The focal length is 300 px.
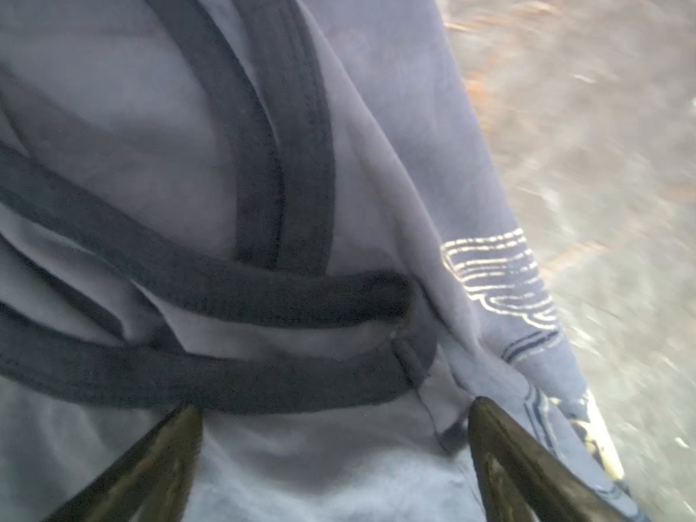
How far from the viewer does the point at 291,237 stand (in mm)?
91

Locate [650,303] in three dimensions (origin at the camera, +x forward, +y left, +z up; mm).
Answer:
(136, -131, -17)

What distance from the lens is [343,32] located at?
3.55 inches

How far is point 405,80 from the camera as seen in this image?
94mm

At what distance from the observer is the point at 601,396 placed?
13.4 centimetres

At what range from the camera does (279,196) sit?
9.1cm

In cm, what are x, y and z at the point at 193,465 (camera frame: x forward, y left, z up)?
(8.5, 4.4, -5.5)

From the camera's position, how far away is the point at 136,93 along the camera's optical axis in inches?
3.30

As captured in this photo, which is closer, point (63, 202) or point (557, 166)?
point (63, 202)

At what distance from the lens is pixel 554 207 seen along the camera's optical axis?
0.408 ft

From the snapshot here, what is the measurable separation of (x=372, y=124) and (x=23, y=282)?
0.361 feet

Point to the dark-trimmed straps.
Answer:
(280, 295)

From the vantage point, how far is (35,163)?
0.08m

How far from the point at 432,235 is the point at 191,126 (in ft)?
0.27

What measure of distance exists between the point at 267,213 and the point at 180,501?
0.08 meters

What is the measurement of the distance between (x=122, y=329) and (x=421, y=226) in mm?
98

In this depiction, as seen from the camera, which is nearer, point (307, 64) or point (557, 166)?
point (307, 64)

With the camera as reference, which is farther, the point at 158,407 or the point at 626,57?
the point at 626,57
